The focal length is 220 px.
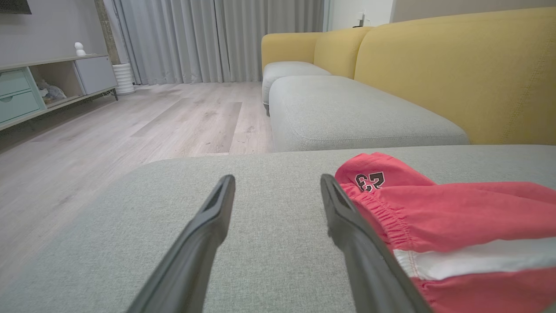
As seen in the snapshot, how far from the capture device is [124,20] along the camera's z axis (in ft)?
9.909

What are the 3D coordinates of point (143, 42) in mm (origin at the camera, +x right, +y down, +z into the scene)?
(-1998, -1698, 3167)

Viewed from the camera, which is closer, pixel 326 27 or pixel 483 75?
pixel 483 75

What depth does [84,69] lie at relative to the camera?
1.959 meters

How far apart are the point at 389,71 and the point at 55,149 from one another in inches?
80.92

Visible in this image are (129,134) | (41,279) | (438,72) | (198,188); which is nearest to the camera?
(41,279)

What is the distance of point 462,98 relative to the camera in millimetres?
706

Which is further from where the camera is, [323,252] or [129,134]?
[129,134]

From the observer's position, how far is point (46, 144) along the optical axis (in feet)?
4.582

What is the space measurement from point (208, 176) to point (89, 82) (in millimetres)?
2504

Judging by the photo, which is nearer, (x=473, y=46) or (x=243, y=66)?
(x=473, y=46)

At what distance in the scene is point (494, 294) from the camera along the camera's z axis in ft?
0.466

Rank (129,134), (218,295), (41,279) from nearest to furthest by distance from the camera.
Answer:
1. (218,295)
2. (41,279)
3. (129,134)

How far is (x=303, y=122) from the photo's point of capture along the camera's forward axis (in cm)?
67.3

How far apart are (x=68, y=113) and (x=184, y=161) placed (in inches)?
99.50

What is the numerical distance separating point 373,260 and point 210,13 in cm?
382.7

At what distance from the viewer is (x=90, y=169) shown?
43.32 inches

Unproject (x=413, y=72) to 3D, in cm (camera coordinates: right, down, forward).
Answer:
(59.6, -36.8, 94.5)

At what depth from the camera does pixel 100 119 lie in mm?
1874

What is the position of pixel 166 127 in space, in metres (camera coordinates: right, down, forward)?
(-0.868, -0.229, 1.662)

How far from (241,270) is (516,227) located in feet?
0.761

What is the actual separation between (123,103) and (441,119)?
9.173 feet

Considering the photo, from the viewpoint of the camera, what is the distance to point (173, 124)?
171.7cm
